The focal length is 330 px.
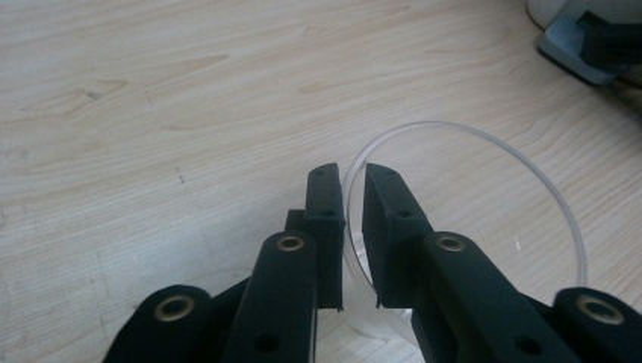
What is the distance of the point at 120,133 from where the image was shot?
0.201 m

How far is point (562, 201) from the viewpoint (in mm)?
212

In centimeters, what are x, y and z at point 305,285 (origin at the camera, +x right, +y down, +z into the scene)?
(-0.3, 1.9, 6.0)

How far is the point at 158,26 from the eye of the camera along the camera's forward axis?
9.87 inches

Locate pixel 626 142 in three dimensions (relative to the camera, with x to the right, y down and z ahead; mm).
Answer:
(231, -29, 245)

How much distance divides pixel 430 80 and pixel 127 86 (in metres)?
0.218

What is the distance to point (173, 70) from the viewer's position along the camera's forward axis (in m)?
0.231

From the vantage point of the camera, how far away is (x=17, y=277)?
15.6 cm

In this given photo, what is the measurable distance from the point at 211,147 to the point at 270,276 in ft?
0.518

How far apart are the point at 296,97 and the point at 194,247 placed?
12.1 cm

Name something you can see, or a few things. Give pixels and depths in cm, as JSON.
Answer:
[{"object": "cup", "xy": [530, 197], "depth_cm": 21.1}]

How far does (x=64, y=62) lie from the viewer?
0.224 metres

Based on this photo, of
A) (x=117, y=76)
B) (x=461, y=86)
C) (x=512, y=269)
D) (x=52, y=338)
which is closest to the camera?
(x=52, y=338)

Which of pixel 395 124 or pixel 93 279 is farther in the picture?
pixel 395 124

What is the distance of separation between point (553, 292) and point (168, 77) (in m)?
0.275

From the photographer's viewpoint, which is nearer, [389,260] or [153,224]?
[389,260]

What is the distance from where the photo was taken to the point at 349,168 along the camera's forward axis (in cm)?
20.6

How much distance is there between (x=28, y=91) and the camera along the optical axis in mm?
209
